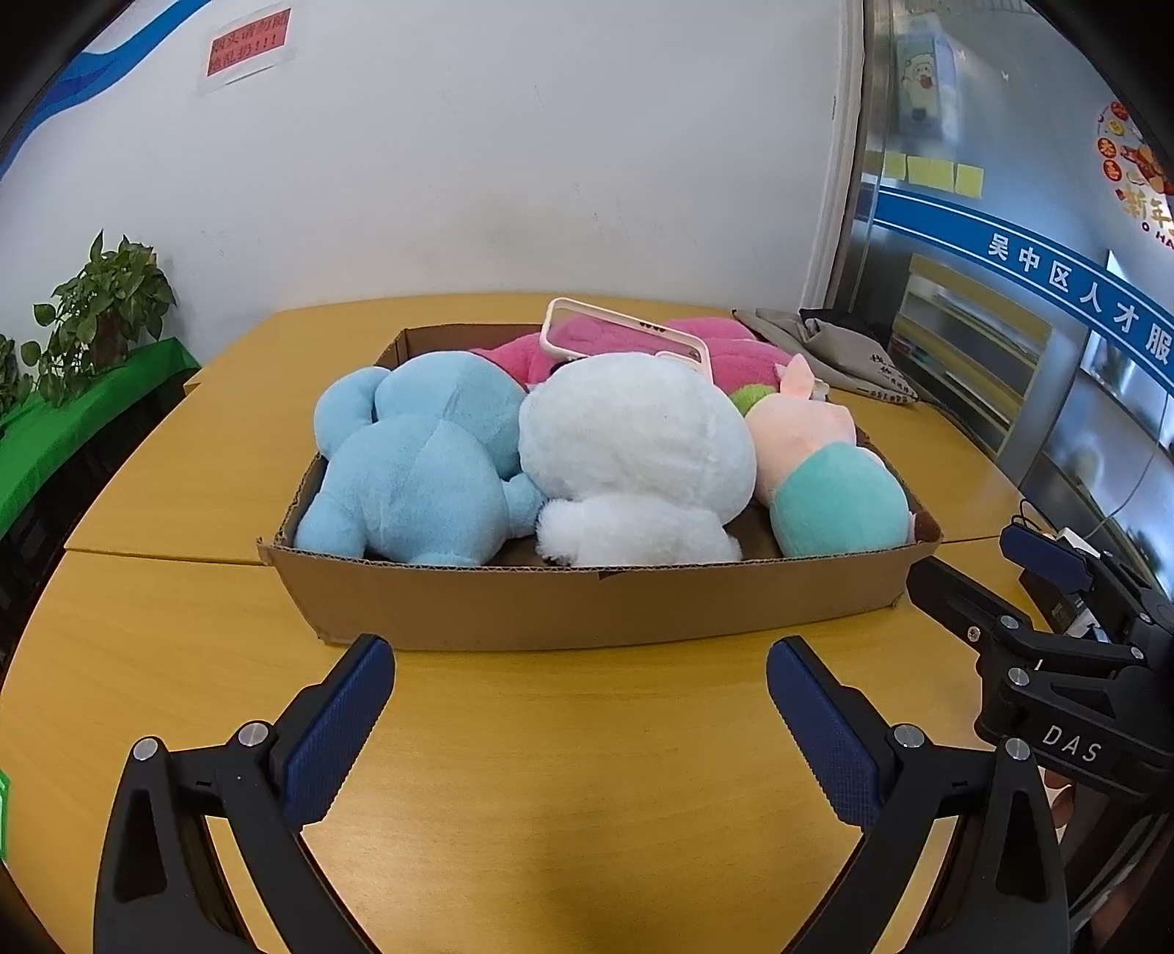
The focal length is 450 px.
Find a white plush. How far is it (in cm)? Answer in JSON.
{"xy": [639, 456], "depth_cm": 24.4}
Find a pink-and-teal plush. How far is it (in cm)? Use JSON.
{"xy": [830, 485], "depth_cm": 27.1}
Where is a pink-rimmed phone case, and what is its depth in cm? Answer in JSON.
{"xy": [624, 335], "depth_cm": 38.1}
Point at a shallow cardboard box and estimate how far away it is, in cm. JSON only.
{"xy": [588, 599], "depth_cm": 22.7}
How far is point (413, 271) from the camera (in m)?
0.850
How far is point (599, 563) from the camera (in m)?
0.249
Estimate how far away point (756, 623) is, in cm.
27.6
